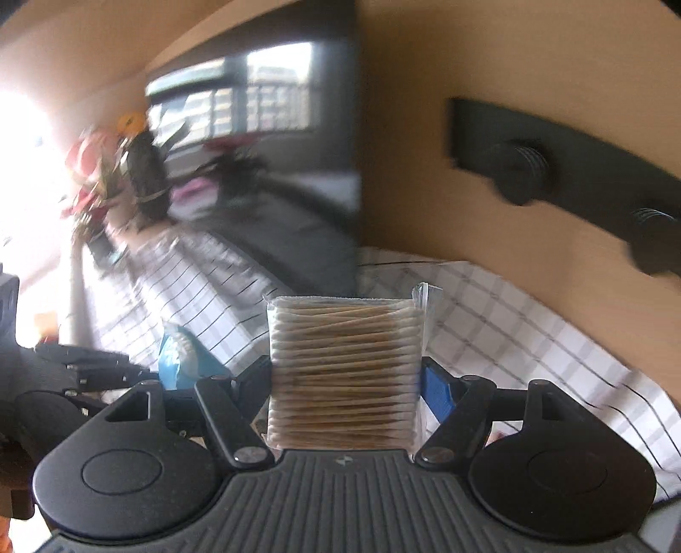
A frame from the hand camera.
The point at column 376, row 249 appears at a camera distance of 48.0 centimeters.
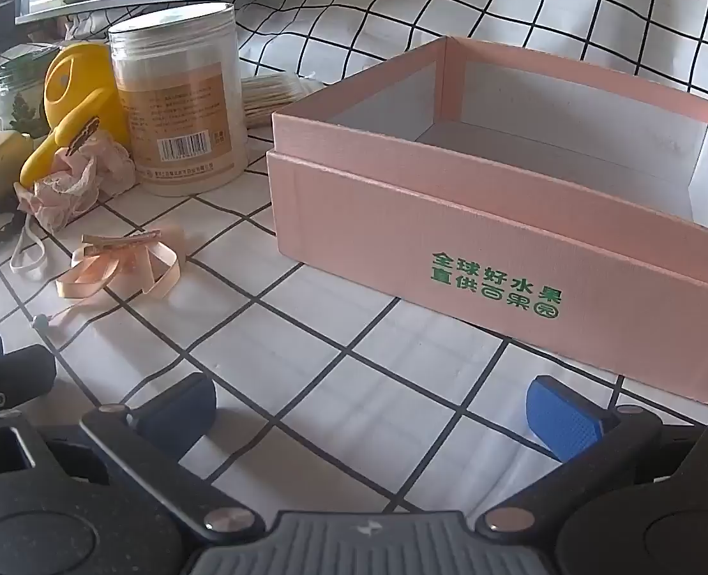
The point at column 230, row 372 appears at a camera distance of 17.3 centimeters.
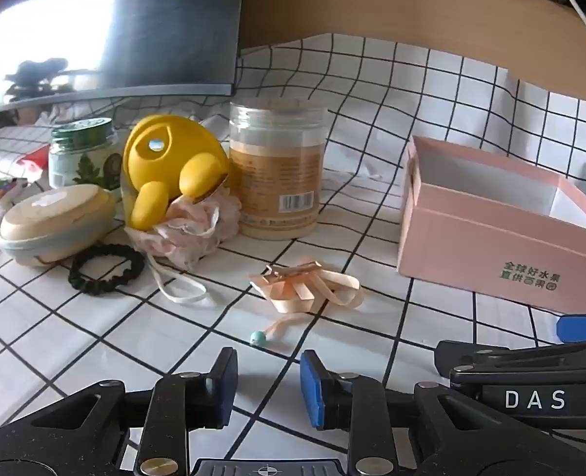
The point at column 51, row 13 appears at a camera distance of 48.3 centimeters.
